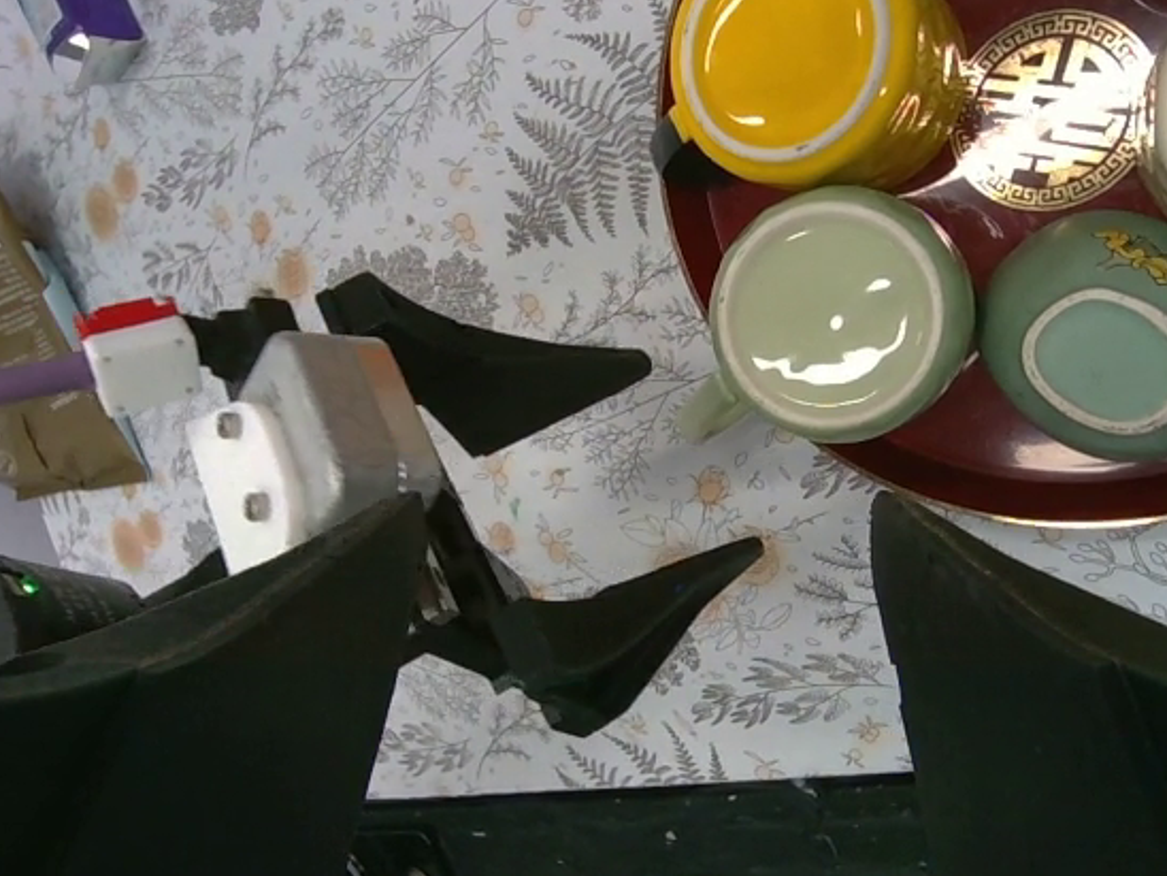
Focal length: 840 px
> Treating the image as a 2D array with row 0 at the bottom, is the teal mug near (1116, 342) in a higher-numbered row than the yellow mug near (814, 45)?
No
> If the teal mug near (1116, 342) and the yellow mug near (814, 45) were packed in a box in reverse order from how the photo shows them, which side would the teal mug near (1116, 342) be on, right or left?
Left
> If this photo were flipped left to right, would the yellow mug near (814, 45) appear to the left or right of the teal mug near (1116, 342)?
Right
